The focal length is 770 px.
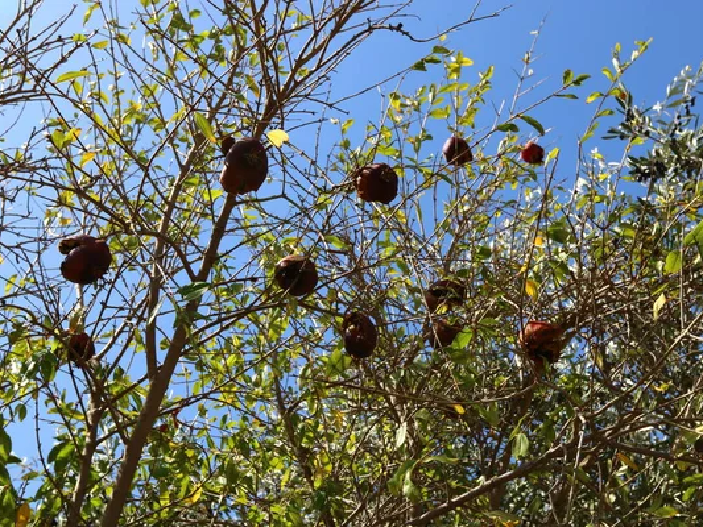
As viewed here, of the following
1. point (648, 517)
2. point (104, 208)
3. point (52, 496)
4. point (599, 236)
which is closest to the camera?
point (104, 208)

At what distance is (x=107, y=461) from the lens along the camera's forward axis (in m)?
3.22

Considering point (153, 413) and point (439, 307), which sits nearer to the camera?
point (153, 413)

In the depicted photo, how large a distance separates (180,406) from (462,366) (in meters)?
1.01

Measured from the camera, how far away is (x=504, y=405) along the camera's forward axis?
397 cm

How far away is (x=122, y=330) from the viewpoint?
117 inches

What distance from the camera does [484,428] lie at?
3484mm

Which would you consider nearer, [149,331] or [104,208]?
[104,208]

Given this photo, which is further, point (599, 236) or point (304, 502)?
point (599, 236)

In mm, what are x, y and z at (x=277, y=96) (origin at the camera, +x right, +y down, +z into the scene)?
(-254, -575, 2665)

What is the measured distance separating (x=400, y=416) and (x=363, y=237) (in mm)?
731

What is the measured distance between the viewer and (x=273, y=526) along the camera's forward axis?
298 cm

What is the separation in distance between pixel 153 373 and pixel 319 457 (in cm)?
97

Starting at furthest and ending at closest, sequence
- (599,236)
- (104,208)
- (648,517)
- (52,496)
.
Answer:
(599,236), (648,517), (52,496), (104,208)

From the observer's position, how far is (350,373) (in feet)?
13.6

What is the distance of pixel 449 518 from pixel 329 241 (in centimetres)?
176

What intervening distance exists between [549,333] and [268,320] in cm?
132

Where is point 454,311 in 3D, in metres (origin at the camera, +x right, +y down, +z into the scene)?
(0.39, 0.18, 2.96)

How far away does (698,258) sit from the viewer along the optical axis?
302 centimetres

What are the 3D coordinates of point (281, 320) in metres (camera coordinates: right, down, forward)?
(-0.28, 0.23, 3.07)

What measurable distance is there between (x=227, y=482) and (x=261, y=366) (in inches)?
17.6

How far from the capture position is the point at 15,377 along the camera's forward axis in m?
2.92

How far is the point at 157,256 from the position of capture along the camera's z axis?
266 centimetres
